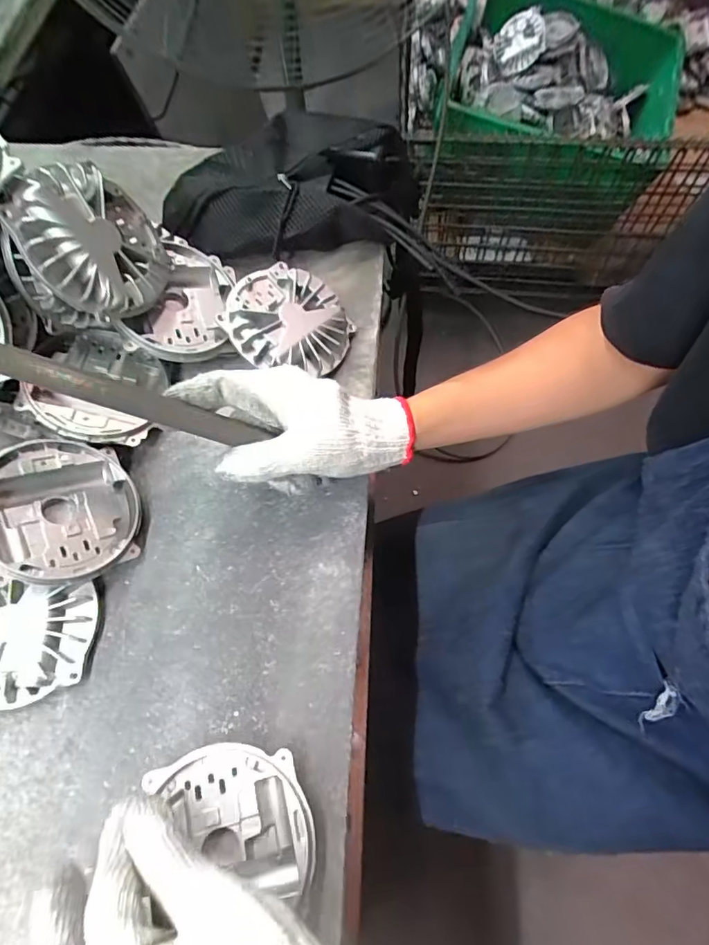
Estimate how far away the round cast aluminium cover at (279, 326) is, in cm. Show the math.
Opposite edges: (220, 325), (353, 325)
True size: about 11.9 cm
Size in pixels = 353 - 220 = 133 px
Focal length: about 500 px
Distance from the camera = focal length * true size / size in pixels = 500 * 11.9 / 133 = 44.7 cm
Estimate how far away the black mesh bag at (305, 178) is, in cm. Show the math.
Opposite edges: (162, 206), (413, 170)
True size: about 25.7 cm
Size in pixels = sqrt((413 - 162)^2 + (206 - 170)^2) = 254 px
Distance from the camera = focal length * true size / size in pixels = 500 * 25.7 / 254 = 50.6 cm
